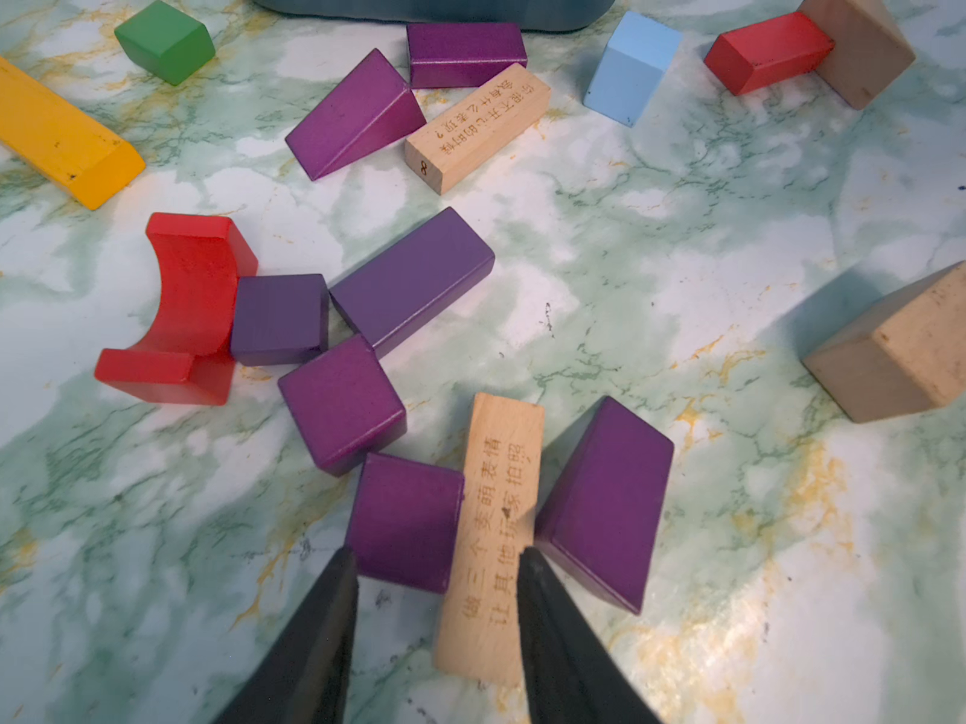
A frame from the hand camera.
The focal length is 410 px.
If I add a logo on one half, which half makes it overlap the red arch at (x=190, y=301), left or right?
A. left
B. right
A. left
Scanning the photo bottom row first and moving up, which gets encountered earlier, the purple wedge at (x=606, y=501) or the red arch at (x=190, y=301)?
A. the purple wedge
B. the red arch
A. the purple wedge
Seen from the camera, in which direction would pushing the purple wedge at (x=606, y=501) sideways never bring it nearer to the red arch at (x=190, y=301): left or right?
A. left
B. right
B. right
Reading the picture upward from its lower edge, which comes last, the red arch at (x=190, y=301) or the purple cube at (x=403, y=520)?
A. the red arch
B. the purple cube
A. the red arch
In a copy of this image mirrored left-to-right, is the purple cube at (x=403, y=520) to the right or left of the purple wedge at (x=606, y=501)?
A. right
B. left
A. right
